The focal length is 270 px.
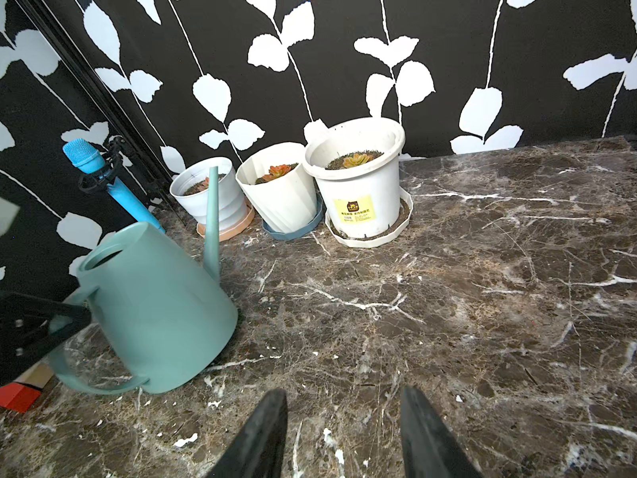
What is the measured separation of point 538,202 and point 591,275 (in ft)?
0.475

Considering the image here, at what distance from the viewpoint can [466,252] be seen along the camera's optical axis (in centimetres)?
39.6

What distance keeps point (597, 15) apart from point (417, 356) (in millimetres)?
582

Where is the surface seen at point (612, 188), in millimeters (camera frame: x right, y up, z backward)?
(472, 76, -394)

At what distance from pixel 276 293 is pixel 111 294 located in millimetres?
217

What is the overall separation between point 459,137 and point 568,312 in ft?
1.350

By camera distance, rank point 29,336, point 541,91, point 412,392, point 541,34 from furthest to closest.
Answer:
point 541,91
point 541,34
point 29,336
point 412,392

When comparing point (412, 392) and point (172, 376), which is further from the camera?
point (172, 376)

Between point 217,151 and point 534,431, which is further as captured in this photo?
point 217,151

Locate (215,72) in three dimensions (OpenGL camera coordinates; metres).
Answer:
(-0.232, 0.353, -0.641)

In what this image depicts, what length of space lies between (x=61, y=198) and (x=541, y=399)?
95.5cm

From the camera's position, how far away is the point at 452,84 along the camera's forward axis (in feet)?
1.722

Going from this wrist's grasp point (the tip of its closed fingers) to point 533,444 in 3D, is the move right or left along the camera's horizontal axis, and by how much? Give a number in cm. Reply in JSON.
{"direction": "right", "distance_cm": 19.4}

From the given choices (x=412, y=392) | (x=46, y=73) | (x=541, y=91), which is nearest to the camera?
(x=412, y=392)

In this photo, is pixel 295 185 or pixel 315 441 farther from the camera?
pixel 295 185

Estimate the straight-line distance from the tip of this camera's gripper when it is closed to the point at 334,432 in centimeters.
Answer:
24.6

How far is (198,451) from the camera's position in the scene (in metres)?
0.323

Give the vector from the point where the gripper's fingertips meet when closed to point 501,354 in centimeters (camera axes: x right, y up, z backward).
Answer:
(20.2, -7.1, -19.5)

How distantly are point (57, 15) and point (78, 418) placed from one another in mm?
780

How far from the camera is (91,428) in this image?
388 millimetres

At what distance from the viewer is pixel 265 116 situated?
2.236 ft

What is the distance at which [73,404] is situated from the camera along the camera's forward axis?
0.427m

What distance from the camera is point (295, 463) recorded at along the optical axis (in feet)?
0.928

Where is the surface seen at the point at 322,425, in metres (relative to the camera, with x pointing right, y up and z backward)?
(0.005, -0.197, -0.300)

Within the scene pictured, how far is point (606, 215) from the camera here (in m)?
0.364

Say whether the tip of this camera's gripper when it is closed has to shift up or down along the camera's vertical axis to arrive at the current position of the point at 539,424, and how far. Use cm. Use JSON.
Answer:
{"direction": "down", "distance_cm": 11.4}

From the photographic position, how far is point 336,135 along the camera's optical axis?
494 mm
